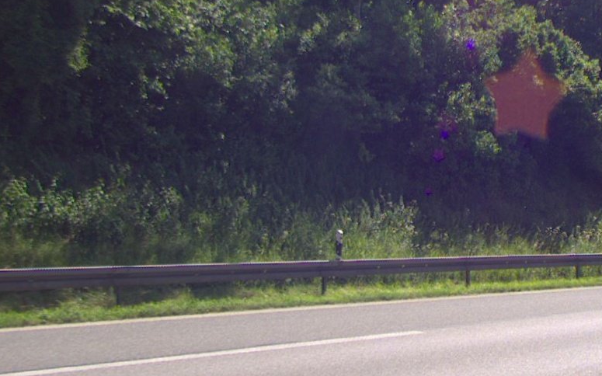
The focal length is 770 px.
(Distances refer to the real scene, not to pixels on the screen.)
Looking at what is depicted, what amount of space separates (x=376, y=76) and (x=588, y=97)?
322 inches

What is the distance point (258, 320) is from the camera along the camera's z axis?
11.7 m

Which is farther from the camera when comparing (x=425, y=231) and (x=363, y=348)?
(x=425, y=231)

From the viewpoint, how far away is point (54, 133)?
19.4 m

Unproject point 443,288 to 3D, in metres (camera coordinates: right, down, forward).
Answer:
(3.01, 2.05, 15.98)

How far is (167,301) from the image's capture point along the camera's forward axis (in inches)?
511

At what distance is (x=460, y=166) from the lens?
25775 mm

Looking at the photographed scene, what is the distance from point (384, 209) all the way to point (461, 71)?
6.78 meters

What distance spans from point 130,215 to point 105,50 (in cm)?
425

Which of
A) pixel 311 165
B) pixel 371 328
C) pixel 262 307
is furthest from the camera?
pixel 311 165

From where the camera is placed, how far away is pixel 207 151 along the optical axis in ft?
68.5

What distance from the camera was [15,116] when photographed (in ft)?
66.5

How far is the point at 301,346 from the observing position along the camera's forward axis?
30.4 feet

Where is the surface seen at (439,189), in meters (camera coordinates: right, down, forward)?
(4.48, 0.05, 24.58)

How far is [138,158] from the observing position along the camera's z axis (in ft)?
66.3

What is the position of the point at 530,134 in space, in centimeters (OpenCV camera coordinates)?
(878, -198, 2872)

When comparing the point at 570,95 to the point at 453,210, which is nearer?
the point at 453,210

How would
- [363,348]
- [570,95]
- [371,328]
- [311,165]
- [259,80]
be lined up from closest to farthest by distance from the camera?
1. [363,348]
2. [371,328]
3. [259,80]
4. [311,165]
5. [570,95]

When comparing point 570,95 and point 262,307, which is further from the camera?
point 570,95

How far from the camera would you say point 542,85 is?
86.6 feet

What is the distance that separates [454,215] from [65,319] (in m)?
13.6

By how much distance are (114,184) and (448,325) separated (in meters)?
9.51

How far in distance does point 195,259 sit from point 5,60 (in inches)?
247
